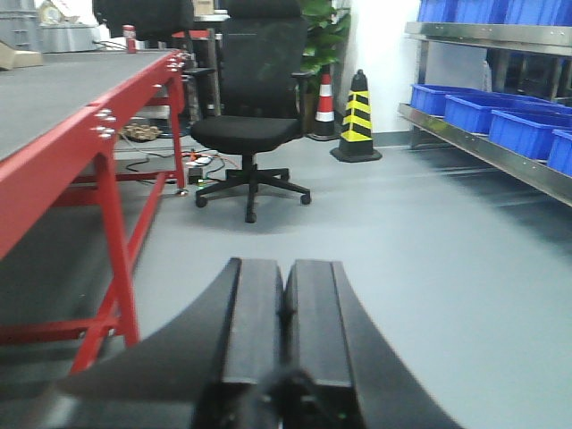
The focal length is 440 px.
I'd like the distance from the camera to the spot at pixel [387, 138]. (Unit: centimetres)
Looks like 336.1 cm.
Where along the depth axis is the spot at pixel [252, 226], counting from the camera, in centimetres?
218.1 cm.
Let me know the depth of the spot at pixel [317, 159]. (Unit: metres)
The camera is 3.171 m from the spot at pixel [317, 159].
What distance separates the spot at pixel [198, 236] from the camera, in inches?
I'd estimate 82.8 in.
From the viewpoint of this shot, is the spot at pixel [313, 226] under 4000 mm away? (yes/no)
yes
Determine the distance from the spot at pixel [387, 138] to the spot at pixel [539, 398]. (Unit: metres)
~2.402 m
